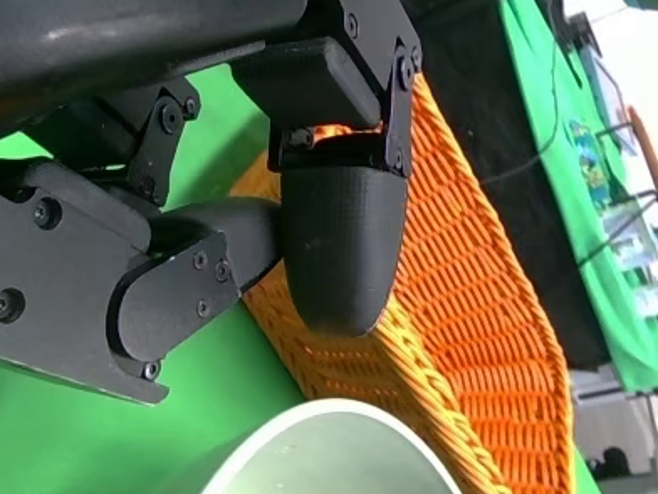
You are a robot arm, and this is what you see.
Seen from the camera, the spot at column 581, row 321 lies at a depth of 96.9 cm.
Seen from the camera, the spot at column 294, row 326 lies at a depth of 31.5 cm.
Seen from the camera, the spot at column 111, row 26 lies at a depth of 7.1 cm.
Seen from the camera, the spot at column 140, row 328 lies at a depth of 11.6 cm.
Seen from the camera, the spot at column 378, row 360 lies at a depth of 29.0 cm.
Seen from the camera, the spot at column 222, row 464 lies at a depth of 16.9 cm.
